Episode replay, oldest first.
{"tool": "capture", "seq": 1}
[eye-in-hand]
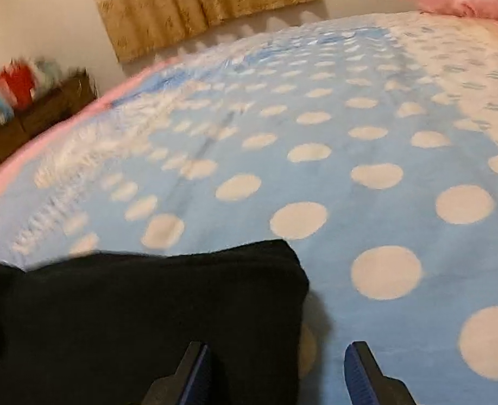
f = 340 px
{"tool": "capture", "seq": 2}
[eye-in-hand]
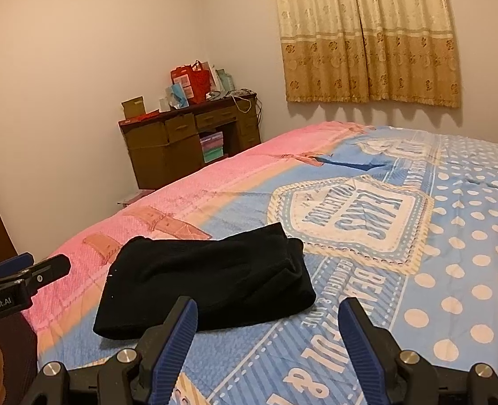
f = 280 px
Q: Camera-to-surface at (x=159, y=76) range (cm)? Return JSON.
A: {"answer_cm": 229.8}
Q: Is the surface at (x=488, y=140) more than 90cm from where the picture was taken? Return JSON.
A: {"answer": true}
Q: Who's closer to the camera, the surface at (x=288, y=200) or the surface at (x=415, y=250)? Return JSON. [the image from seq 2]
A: {"answer": "surface at (x=415, y=250)"}
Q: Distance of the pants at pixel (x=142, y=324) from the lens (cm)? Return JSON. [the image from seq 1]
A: {"answer_cm": 13.3}
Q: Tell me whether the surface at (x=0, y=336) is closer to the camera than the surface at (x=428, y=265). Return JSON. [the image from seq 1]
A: {"answer": false}
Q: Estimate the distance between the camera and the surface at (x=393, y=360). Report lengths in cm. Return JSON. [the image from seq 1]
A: {"answer_cm": 10.6}
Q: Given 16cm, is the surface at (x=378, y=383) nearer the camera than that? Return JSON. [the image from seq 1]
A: {"answer": true}
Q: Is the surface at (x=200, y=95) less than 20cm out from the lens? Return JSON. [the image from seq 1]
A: {"answer": false}
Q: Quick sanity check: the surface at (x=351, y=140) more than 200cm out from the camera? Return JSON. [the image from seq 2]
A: {"answer": false}
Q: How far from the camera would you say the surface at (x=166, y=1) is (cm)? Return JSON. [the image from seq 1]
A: {"answer_cm": 197.7}
